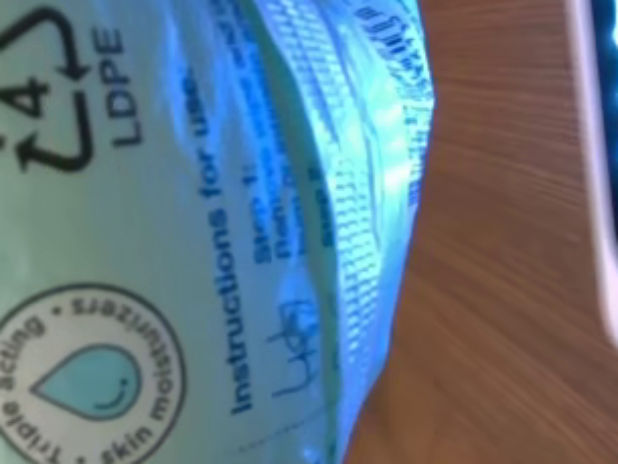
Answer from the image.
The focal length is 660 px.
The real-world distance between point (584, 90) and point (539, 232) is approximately 0.049 m.
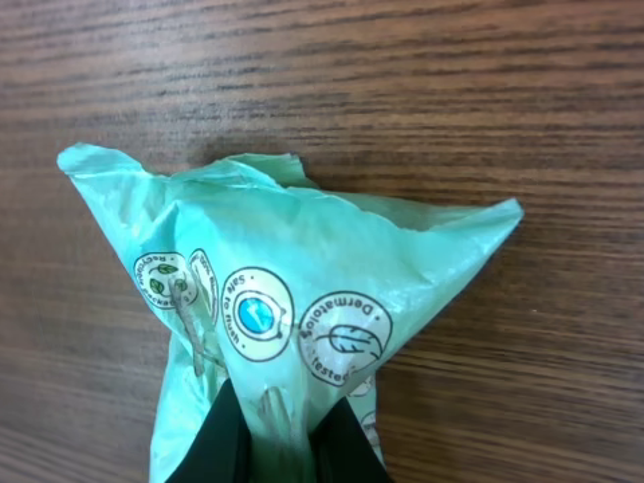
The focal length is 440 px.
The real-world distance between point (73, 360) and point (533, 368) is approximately 0.141 m.
